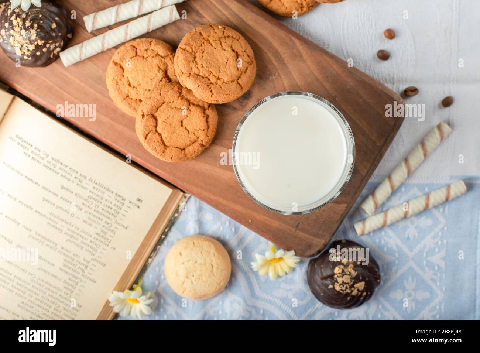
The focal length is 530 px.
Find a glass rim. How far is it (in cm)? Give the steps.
Pixel: (344, 173)
Edges: (242, 117), (348, 182)
Size in the image = sqrt((348 - 242)**2 + (182 - 117)**2) = 124 px
Real size ~ 9.0 cm
Depth = focal length * real size / size in the image = 530 * 9.0 / 124 = 38.5 cm
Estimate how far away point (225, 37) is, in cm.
40.5
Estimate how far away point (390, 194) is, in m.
0.45
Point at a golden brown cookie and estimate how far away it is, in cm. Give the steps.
Pixel: (175, 123)
Edges: (137, 116), (215, 131)
Size in the image = sqrt((215 - 137)**2 + (131 - 116)**2) = 79 px
Real size ~ 6.2 cm
Depth = focal length * real size / size in the image = 530 * 6.2 / 79 = 41.6 cm
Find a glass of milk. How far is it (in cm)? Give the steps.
Pixel: (293, 152)
Edges: (250, 196), (336, 109)
Size in the image = sqrt((336 - 250)**2 + (196 - 109)**2) = 122 px
Real size ~ 8.9 cm
Depth = focal length * real size / size in the image = 530 * 8.9 / 122 = 38.7 cm
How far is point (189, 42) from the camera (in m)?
0.40
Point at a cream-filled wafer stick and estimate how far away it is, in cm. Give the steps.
Pixel: (119, 35)
Edges: (62, 59), (177, 11)
Size in the image = sqrt((177 - 62)**2 + (59 - 11)**2) = 125 px
Real size ~ 9.8 cm
Depth = focal length * real size / size in the image = 530 * 9.8 / 125 = 41.6 cm
